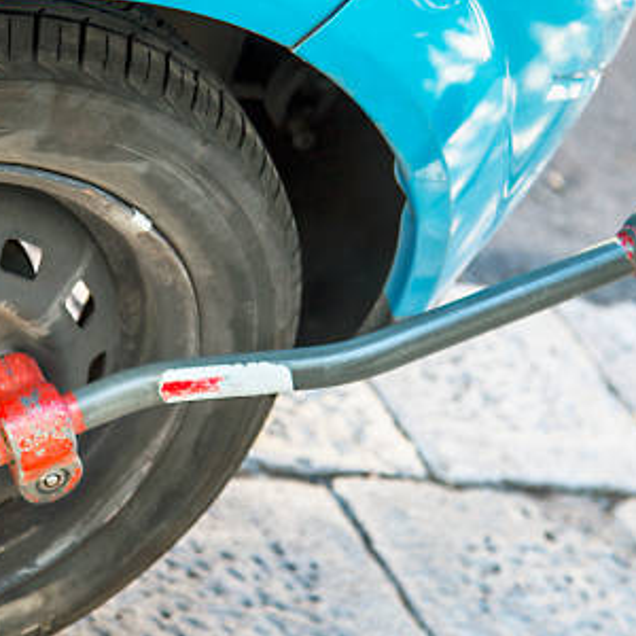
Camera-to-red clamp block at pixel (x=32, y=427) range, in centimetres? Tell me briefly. Estimated at 114.4 cm.
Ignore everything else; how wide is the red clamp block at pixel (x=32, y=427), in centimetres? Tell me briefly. Maybe 4.7 cm.
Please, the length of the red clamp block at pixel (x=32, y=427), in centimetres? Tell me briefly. close to 8.9 cm
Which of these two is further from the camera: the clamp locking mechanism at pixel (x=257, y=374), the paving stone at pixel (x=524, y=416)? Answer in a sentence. The paving stone, it's more distant.
